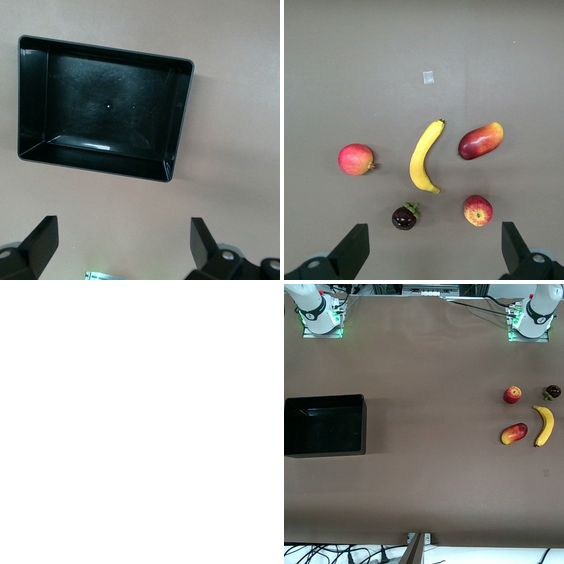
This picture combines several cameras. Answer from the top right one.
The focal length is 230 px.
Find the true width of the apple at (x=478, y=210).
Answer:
The physical width of the apple at (x=478, y=210) comes out to 76 millimeters.
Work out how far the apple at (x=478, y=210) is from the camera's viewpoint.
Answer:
In this image, the depth of the apple at (x=478, y=210) is roughly 541 millimeters.
